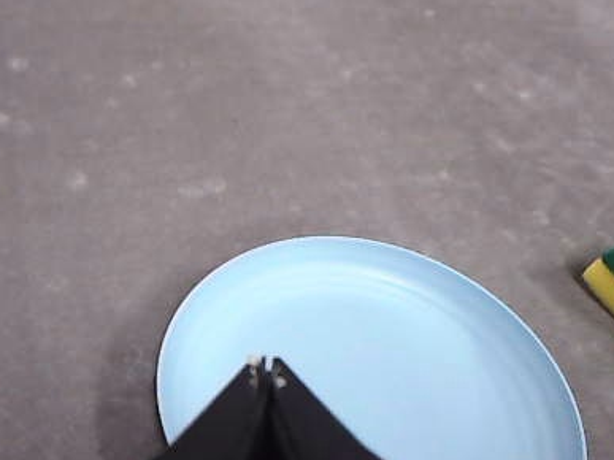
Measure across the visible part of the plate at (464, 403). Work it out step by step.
Real size ~ 20.5 cm
Edges: (174, 315), (580, 421)
Apparent size = sqrt((580 - 174)**2 + (421 - 315)**2) = 420 px
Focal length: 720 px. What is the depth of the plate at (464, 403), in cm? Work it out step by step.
Depth = focal length * real size / apparent size = 720 * 20.5 / 420 = 35.1 cm
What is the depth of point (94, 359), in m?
0.362
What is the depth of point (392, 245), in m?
0.420
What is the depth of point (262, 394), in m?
0.113
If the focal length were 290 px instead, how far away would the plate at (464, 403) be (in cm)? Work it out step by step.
Depth = focal length * real size / apparent size = 290 * 20.5 / 420 = 14.2 cm
